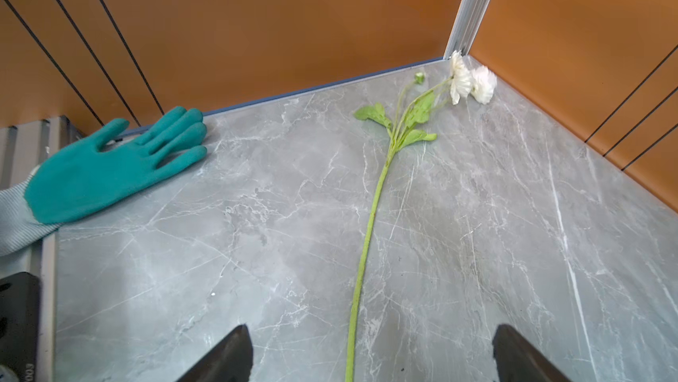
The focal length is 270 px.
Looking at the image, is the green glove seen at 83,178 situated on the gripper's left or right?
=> left
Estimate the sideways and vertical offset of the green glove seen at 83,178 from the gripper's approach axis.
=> 32 centimetres left / 3 centimetres down
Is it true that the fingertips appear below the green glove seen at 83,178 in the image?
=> yes
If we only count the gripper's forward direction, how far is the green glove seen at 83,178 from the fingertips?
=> 20 centimetres
